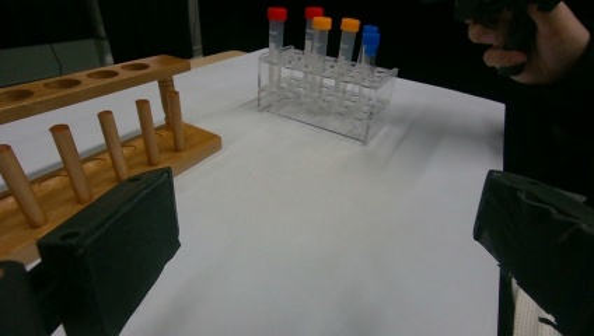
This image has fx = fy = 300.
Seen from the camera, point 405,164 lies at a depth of 0.326 m.
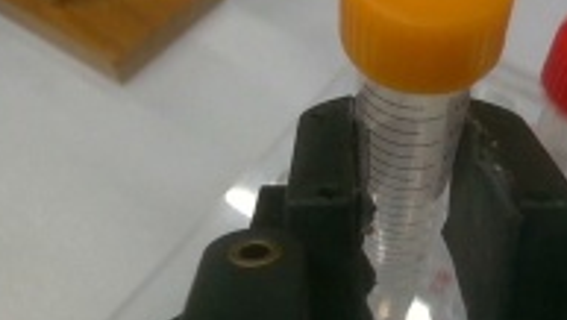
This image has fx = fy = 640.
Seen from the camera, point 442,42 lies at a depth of 0.061 m.
